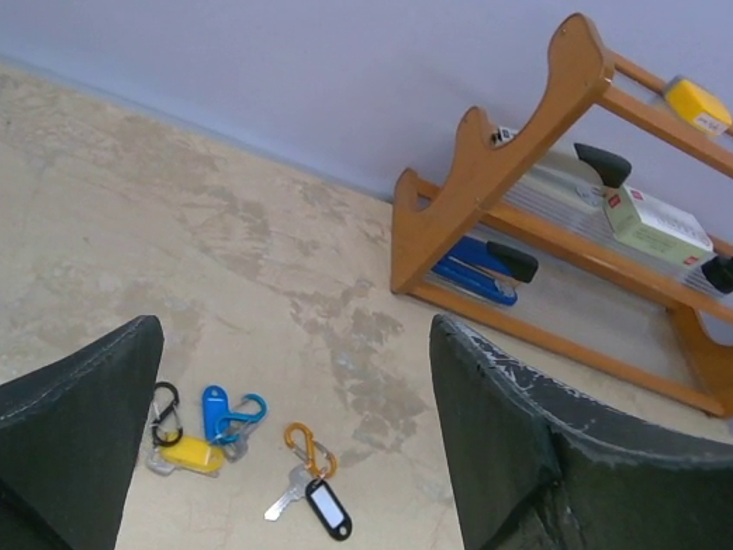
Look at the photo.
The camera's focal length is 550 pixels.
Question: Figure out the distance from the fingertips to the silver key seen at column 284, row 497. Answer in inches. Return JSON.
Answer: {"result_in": 12.5}

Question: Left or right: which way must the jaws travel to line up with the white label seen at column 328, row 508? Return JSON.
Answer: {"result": "right"}

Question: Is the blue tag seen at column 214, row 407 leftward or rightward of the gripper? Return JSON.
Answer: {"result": "left"}

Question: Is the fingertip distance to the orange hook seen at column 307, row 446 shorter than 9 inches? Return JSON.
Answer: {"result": false}

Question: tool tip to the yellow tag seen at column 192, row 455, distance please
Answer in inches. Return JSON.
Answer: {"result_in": 11.8}

